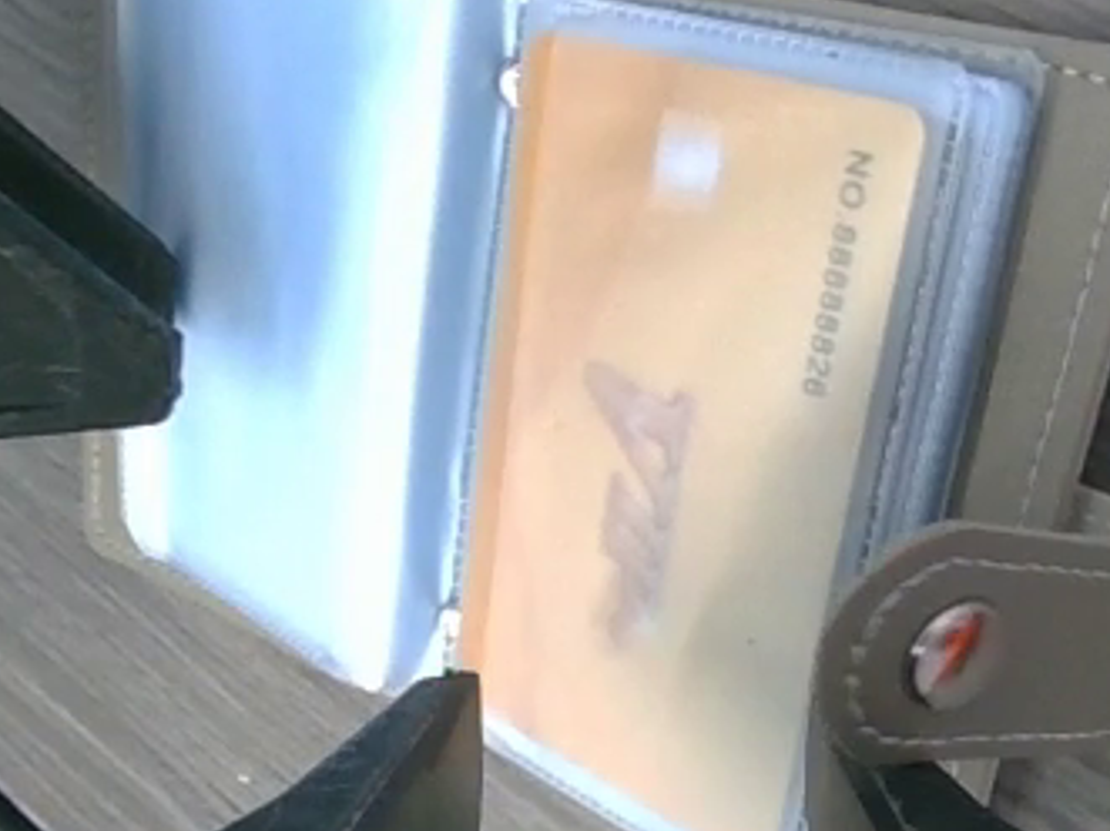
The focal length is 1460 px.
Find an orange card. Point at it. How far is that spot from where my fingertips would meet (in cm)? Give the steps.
Where the fingertips would meet: at (628, 722), depth ≈ 14.9 cm
Orange card: at (715, 182), depth ≈ 15.4 cm
Forward = object depth - fingertip depth = 15.4 - 14.9 = 0.5 cm
Right of the fingertips ≈ 0.9 cm
Down from the fingertips ≈ -5.7 cm
Total distance = sqrt(forward^2 + right^2 + down^2) = sqrt(0.5^2 + 0.9^2 + (-5.7)^2) = 5.8 cm
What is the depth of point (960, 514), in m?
0.15
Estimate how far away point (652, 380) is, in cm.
16.4
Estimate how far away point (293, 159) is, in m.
0.19
